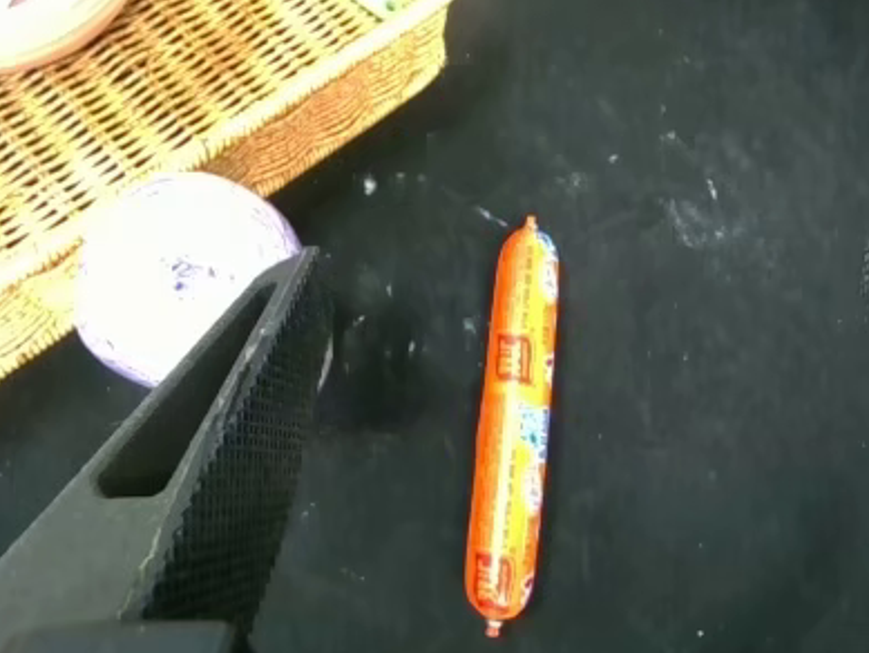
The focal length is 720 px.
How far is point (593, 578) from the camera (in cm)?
31.4
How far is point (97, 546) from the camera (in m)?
0.07
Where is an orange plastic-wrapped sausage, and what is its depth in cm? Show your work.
Location: (510, 477)
Edge pixels: (494, 636), (533, 220)
Size in the image = sqrt((533 - 494)**2 + (636 - 220)**2) = 418 px
Real size ~ 17.6 cm
Distance from the camera = focal length * real size / size in the image = 720 * 17.6 / 418 = 30.3 cm
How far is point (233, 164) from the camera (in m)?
0.28
